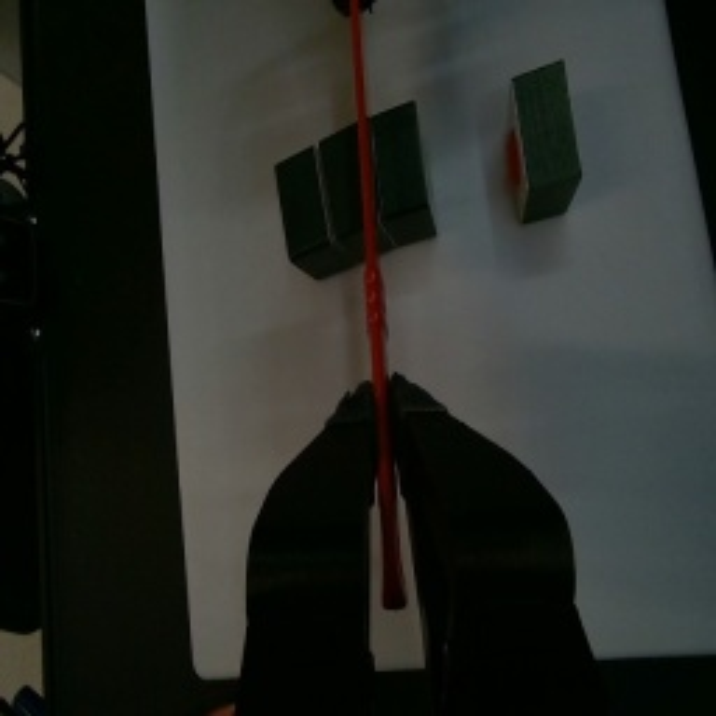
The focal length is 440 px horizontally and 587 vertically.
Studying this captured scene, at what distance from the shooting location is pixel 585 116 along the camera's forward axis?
0.672 ft

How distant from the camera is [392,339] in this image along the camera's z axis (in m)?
0.22

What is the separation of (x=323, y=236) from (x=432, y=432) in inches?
4.41

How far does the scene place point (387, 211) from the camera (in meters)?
0.19

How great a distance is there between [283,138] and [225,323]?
85 millimetres

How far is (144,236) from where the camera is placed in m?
0.27

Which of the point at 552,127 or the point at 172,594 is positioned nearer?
the point at 552,127

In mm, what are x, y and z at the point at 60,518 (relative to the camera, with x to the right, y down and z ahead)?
(-191, 76, 274)

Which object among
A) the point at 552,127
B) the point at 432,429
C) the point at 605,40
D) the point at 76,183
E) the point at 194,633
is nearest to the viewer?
the point at 432,429

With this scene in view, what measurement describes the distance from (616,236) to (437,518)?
0.17m

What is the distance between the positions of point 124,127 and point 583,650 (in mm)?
313

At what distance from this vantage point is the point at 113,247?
273 mm

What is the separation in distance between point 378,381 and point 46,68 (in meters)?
0.32

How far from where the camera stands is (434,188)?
0.728ft

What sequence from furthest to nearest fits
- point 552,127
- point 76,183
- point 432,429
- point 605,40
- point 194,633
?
point 76,183
point 194,633
point 605,40
point 552,127
point 432,429

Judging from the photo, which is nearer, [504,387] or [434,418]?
[434,418]

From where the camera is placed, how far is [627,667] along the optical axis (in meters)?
0.19

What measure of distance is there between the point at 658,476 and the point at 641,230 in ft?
0.27

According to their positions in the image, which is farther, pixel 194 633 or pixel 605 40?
pixel 194 633

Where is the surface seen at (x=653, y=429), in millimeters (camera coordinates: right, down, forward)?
(129, 23, 191)

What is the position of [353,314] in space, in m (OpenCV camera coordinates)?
(-0.004, -0.017, 0.230)

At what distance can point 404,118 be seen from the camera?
0.18 metres

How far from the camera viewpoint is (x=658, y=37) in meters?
0.20
